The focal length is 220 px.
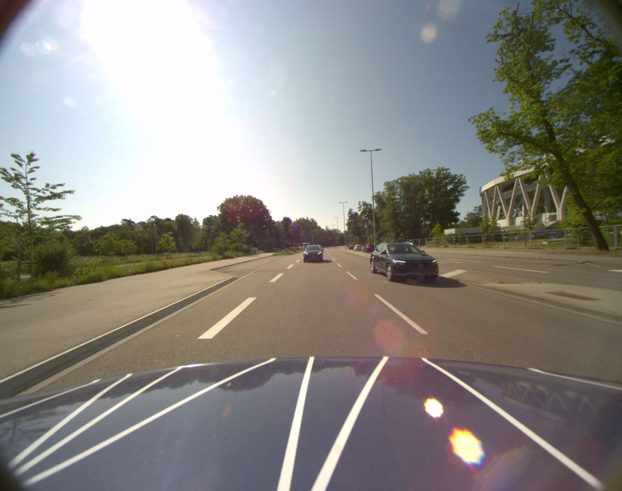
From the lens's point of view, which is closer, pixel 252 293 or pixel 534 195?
pixel 252 293

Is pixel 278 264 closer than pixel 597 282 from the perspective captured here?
No

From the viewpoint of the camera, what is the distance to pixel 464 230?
50408 millimetres

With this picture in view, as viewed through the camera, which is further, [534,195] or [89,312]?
[534,195]

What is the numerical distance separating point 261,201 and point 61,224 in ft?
231

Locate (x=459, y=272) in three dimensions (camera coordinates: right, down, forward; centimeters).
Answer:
(792, 134, 1172)

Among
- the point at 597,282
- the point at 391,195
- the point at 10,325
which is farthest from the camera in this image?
the point at 391,195

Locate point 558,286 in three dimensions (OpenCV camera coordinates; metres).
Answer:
(8.99, 1.39, 7.97)

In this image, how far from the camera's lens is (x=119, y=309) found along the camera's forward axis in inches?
232

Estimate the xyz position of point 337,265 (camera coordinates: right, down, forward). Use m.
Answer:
(2.10, 1.41, 18.01)

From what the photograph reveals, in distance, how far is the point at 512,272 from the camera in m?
11.7

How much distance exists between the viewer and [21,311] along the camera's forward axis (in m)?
6.38

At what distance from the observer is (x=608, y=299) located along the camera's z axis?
18.4 ft

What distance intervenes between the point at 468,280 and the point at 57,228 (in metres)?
19.3

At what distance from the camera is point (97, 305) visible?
6.51 meters

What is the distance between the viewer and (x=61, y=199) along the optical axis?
1027 cm

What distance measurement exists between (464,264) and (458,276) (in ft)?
23.1

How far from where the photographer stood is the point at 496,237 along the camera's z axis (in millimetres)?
48765

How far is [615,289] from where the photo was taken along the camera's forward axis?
23.8 feet

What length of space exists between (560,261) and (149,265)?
28905mm

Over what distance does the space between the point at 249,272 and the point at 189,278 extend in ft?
11.3

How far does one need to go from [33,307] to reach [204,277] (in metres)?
6.27

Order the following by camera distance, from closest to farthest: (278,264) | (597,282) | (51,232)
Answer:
(597,282) → (51,232) → (278,264)
